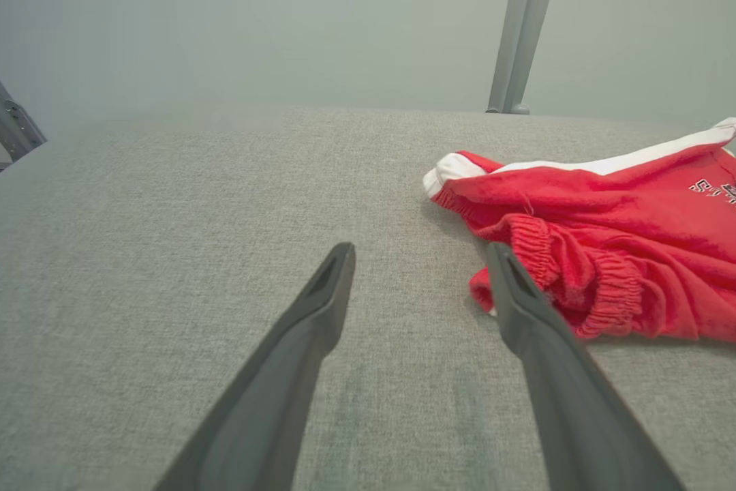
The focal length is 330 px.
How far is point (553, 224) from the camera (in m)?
0.185
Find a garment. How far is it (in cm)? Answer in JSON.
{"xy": [623, 225], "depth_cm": 17.9}
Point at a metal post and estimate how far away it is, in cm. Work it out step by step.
Position in the image: (516, 55)
Edge pixels: (498, 52), (533, 59)
Apparent size = √((533 - 498)² + (59 - 52)²) = 36 px
True size ≈ 6.0 cm
Distance from the camera = focal length × true size / apparent size = 330 × 6.0 / 36 = 55.0 cm
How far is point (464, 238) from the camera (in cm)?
20.7
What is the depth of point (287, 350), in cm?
7.1
